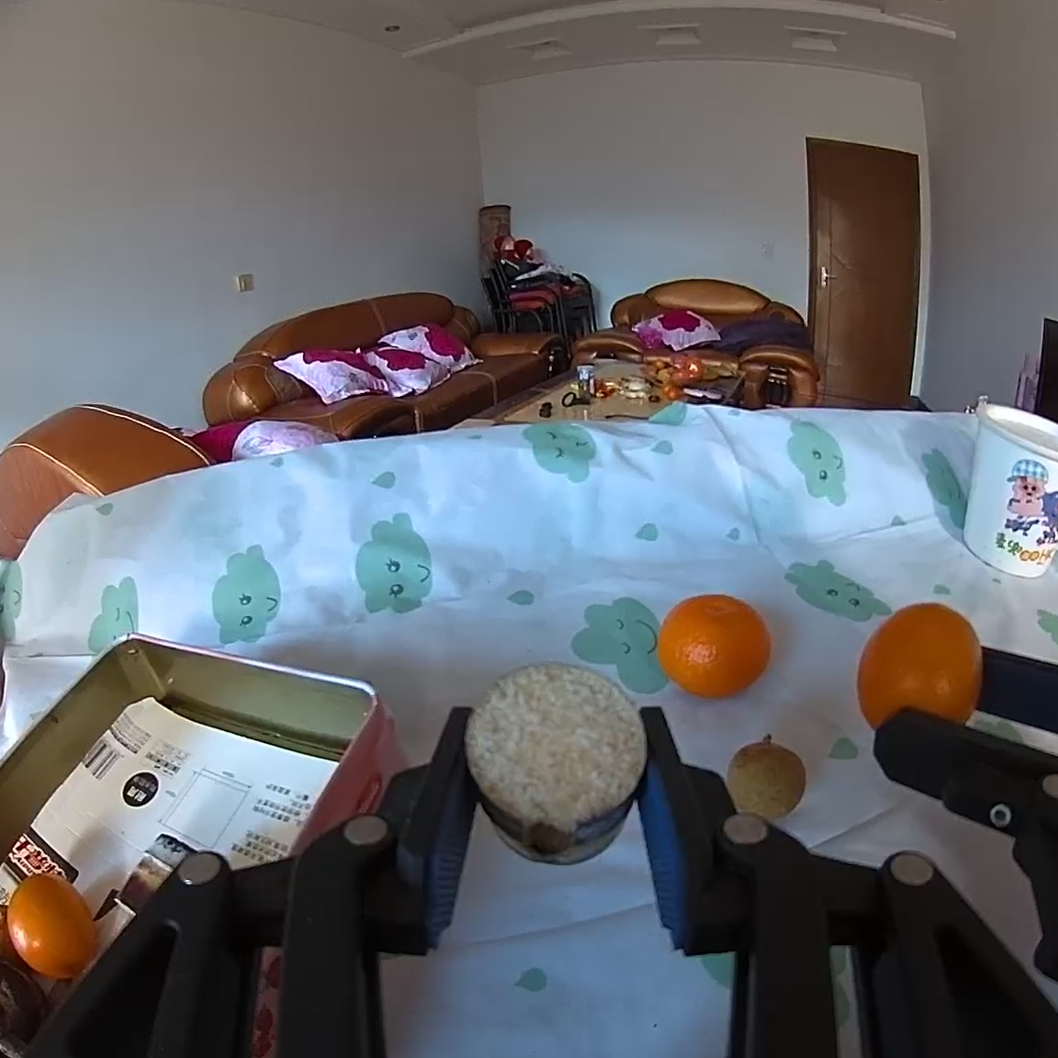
<question>To slide the white cartoon mug to the nearest side edge of the photo, which way should it move, left or right?</question>
<answer>right</answer>
<question>If the gripper is at the image centre, which way, left or right, must it move in the image to reach the white cartoon mug?</question>
<answer>right</answer>
